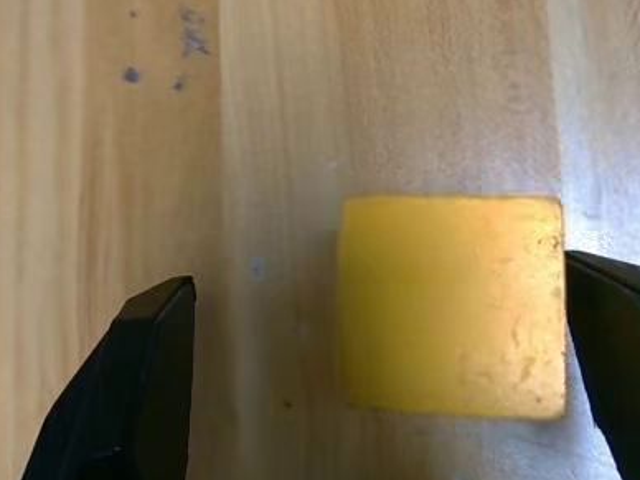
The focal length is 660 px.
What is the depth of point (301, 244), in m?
0.158
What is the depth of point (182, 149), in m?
0.166
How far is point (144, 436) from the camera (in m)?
0.083
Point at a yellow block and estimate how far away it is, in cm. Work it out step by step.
Location: (452, 305)
Edge pixels: (337, 307), (564, 307)
Size in the image = 564 - 337 = 227 px
True size: about 3.8 cm
Distance from the camera = focal length * true size / size in the image = 660 * 3.8 / 227 = 11.0 cm
